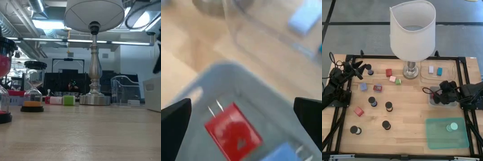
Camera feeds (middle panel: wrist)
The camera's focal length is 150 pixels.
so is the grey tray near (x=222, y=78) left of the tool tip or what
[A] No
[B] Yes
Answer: [B] Yes
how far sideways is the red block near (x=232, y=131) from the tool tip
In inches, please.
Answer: Left by 0.3 in
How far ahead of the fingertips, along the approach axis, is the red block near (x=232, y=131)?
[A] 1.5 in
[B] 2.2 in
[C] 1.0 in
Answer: [A] 1.5 in
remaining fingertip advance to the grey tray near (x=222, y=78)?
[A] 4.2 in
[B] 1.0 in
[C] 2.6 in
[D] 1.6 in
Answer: [C] 2.6 in
